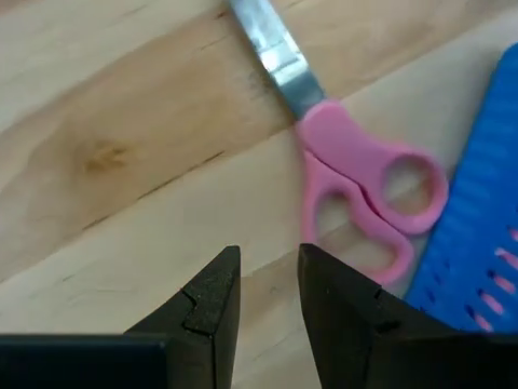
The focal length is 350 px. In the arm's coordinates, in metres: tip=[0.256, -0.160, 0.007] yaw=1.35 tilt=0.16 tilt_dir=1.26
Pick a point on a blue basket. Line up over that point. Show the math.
Blue basket: at (498, 280)
Going straight down, the gripper lands at: (255, 226)
Offset right in the image ≈ 0.068 m
Offset up in the image ≈ -0.005 m
Image right, in the arm's axes = (cos(yaw), sin(yaw)) = (cos(1.35), sin(1.35)) = (0.219, 0.976)
Image up, in the arm's axes = (-sin(yaw), cos(yaw)) = (-0.976, 0.219)
Move = offset right × image right + offset up × image up = 0.068 × (0.219, 0.976) + (-0.005) × (-0.976, 0.219) = (0.020, 0.065) m
New position = tip + move = (0.256, -0.160) + (0.020, 0.065) = (0.276, -0.095) m
Distance to move = √(0.020² + 0.065²) = 0.068 m
Already lined up (within 0.02 m)? 0.068 ≥ 0.02, so no
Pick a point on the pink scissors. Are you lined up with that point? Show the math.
Pink scissors: at (349, 160)
Going straight down, the gripper lands at: (255, 226)
Offset right in the image ≈ 0.032 m
Offset up in the image ≈ 0.025 m
Image right, in the arm's axes = (cos(yaw), sin(yaw)) = (cos(1.35), sin(1.35)) = (0.219, 0.976)
Image up, in the arm's axes = (-sin(yaw), cos(yaw)) = (-0.976, 0.219)
Move = offset right × image right + offset up × image up = 0.032 × (0.219, 0.976) + 0.025 × (-0.976, 0.219) = (-0.017, 0.037) m
New position = tip + move = (0.256, -0.160) + (-0.017, 0.037) = (0.239, -0.123) m
Distance to move = √((-0.017)² + 0.037²) = 0.041 m
Lined up (within 0.02 m)? 0.041 ≥ 0.02, so no
